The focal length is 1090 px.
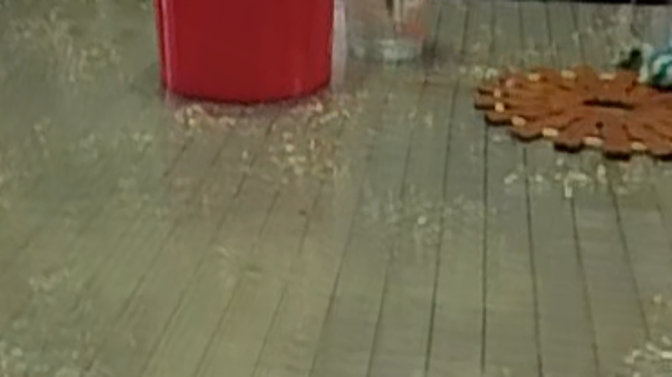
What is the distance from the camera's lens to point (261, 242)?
2.101 feet

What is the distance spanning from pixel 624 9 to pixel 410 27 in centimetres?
27.2

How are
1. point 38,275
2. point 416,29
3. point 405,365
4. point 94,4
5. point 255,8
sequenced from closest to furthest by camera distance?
point 405,365
point 38,275
point 255,8
point 416,29
point 94,4

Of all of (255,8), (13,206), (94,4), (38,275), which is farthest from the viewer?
(94,4)

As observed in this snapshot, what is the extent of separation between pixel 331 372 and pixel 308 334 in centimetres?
3.6

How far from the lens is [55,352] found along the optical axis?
1.703 feet

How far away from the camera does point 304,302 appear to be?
0.570 m

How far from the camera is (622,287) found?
60.0 cm

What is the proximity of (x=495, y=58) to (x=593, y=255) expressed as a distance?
1.215ft

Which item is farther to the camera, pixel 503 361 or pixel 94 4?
pixel 94 4

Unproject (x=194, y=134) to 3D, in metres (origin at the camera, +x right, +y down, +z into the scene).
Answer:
(-0.106, -0.040, 0.805)

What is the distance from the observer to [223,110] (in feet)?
2.737

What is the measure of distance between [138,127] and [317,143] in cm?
13.6

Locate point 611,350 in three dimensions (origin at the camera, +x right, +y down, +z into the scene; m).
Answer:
(0.132, 0.078, 0.534)

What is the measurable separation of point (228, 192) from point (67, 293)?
6.32 inches

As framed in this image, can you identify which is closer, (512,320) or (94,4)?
(512,320)

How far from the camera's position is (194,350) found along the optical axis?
0.527 meters

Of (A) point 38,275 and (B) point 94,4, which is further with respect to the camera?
(B) point 94,4

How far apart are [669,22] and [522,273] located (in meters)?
0.606

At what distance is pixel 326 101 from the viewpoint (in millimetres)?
857

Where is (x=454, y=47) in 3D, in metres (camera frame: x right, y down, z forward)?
(0.113, -0.135, 1.045)

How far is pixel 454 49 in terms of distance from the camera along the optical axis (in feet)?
3.402

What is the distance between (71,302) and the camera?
0.567 meters
